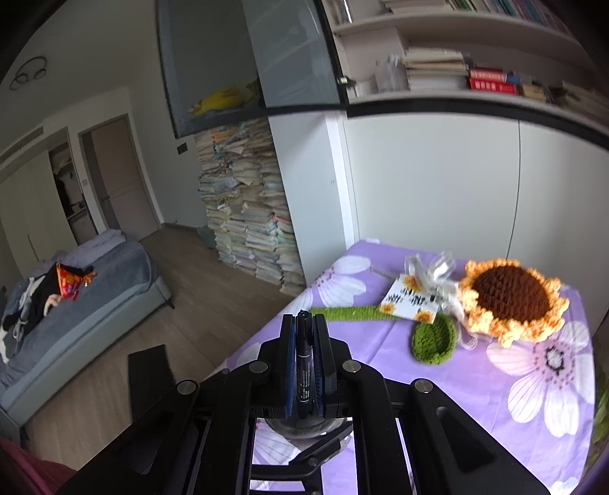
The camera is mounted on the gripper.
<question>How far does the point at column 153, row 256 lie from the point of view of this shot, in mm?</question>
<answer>2280 millimetres.</answer>
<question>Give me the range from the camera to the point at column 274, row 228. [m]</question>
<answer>1.165 metres.</answer>
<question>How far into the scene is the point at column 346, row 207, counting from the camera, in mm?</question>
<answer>753 millimetres.</answer>
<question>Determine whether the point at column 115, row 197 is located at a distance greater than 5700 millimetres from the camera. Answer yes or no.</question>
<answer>No.</answer>
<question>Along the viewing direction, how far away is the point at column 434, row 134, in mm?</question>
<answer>483 millimetres.</answer>
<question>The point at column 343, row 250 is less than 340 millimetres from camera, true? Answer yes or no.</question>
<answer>No.</answer>
